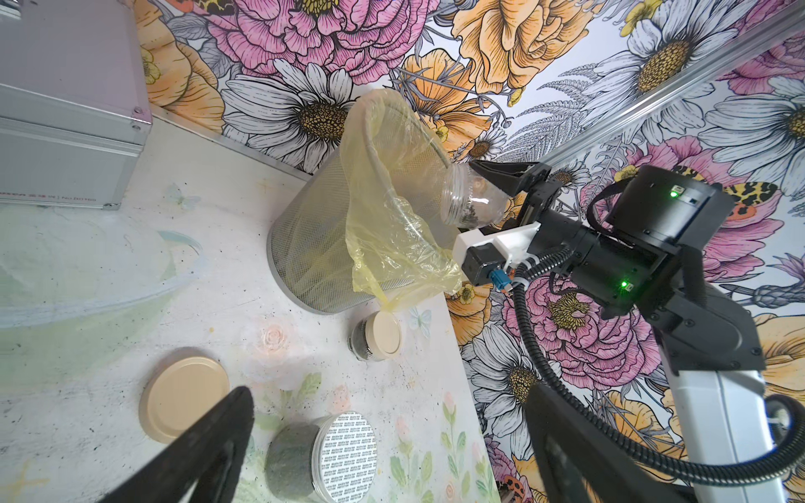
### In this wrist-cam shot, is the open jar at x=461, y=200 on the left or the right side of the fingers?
right

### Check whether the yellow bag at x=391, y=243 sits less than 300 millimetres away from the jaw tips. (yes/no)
yes

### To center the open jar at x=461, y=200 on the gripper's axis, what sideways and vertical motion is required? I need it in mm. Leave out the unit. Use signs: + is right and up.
88, -31

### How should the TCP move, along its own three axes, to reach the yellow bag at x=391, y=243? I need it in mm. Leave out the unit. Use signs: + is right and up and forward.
-2, -57, 224

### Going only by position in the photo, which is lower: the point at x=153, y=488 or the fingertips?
the point at x=153, y=488

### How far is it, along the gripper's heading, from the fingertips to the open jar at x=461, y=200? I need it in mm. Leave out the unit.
292

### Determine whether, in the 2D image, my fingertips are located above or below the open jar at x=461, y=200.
below

